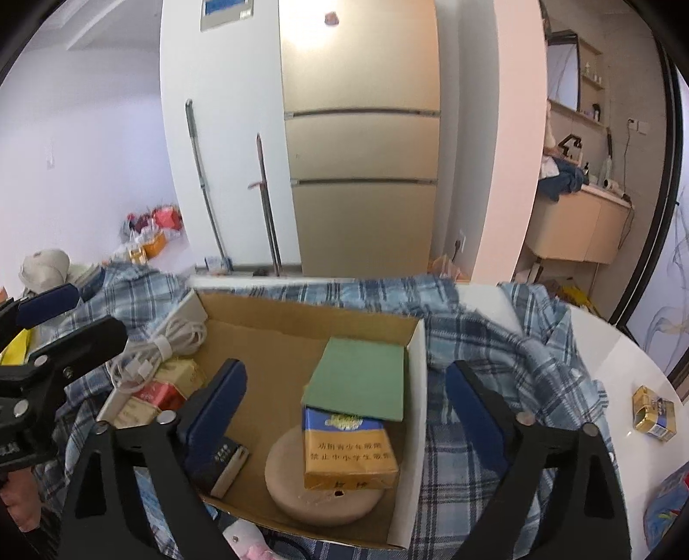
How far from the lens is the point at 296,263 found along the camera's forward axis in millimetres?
1663

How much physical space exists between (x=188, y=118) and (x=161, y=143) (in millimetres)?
1844

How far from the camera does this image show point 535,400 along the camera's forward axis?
0.155m

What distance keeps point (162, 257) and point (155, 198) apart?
101.8cm

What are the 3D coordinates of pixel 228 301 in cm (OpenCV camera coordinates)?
(-12.0, 2.2, 25.9)

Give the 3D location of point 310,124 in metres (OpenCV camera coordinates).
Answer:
(-0.110, -0.513, 0.768)

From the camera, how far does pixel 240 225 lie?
5.070 ft

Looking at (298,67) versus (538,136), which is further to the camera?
(538,136)

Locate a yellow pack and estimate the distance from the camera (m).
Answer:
(349, 454), 0.128 m

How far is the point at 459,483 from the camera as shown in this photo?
136 millimetres

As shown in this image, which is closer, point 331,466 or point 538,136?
point 331,466

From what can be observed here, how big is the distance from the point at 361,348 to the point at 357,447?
10.5 cm

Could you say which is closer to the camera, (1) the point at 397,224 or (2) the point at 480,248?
(1) the point at 397,224

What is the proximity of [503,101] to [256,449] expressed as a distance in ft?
3.837

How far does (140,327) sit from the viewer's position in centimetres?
26.4

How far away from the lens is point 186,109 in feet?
3.597

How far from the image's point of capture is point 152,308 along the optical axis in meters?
0.294

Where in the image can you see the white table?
(614, 359)

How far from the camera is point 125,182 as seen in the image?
6.478ft
